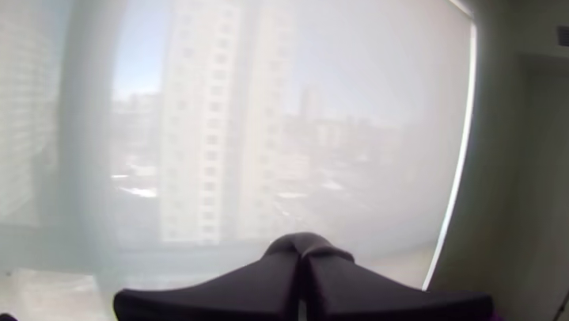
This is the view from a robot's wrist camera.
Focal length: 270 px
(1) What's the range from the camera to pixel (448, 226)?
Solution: I'd say 1.071 m.
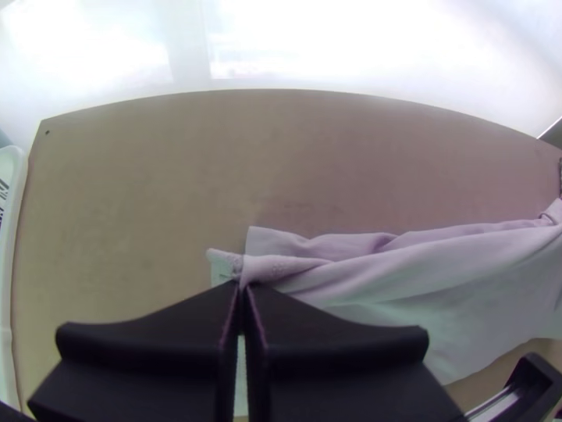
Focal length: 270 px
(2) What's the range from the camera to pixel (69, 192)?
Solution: I'd say 0.214 m.
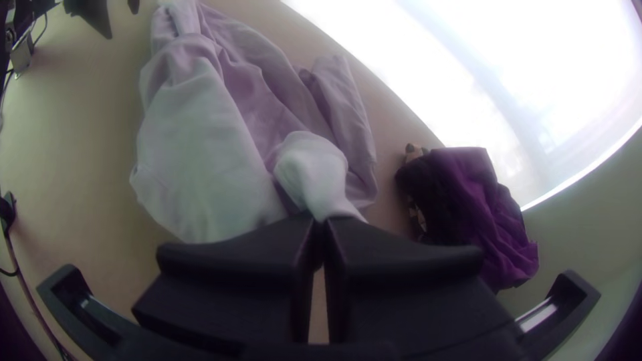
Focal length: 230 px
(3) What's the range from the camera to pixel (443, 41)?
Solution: I'd say 0.530 m.
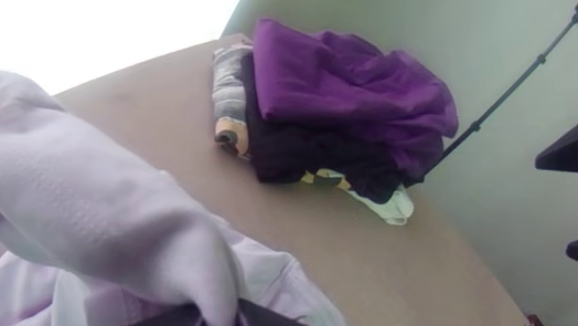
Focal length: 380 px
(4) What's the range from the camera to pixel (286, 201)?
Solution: I'd say 0.419 m.
